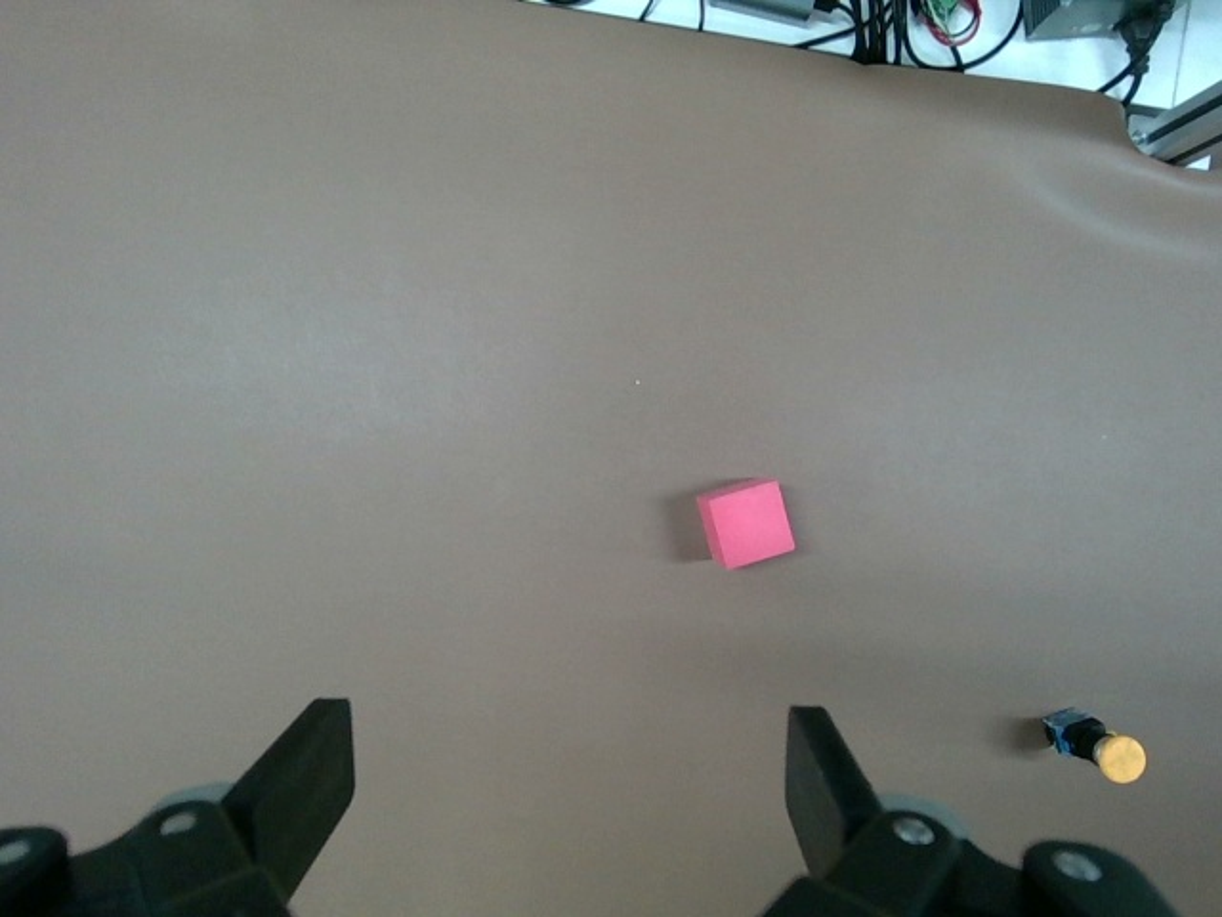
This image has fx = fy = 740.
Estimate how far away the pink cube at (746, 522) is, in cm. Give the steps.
True size ~ 6.7 cm
Edge pixels: (707, 534), (786, 511)
Size in the image = sqrt((786 - 707)**2 + (534 - 511)**2) = 82 px
Depth = focal length * true size / size in the image = 740 * 6.7 / 82 = 60.5 cm
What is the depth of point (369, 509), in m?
0.644
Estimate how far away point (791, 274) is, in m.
0.659
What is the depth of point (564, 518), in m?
0.653
